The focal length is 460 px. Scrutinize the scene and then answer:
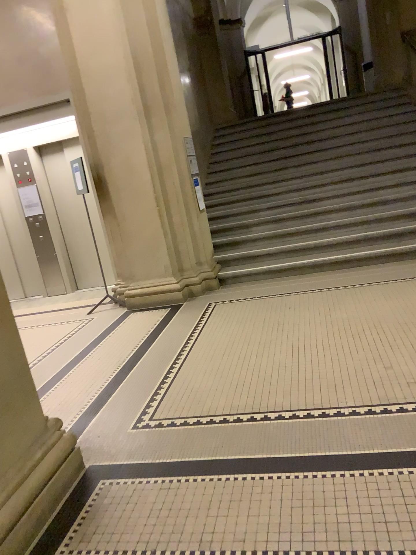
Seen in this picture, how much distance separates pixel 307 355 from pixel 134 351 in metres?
1.56

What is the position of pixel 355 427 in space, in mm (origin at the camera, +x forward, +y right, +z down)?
(2320, 746, 782)

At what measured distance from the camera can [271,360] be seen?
3.32m

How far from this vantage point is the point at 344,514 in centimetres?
180

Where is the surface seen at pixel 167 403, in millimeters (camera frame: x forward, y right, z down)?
(2965, -258, 847)

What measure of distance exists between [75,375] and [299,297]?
2273 millimetres

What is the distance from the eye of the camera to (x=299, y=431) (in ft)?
7.82

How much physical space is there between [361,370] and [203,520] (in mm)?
1447

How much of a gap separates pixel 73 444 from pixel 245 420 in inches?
36.7

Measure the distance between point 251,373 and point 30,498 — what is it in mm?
1609

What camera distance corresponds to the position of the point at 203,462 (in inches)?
91.0

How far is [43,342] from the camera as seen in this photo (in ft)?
15.6

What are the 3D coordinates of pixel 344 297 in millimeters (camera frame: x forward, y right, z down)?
(4395, 1310, 244)

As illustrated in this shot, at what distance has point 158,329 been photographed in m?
4.51

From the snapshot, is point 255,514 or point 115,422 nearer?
point 255,514

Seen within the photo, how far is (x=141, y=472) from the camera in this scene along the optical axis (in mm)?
2314

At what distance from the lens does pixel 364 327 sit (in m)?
3.57

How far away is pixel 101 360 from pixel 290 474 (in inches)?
90.0

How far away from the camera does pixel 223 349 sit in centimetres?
371
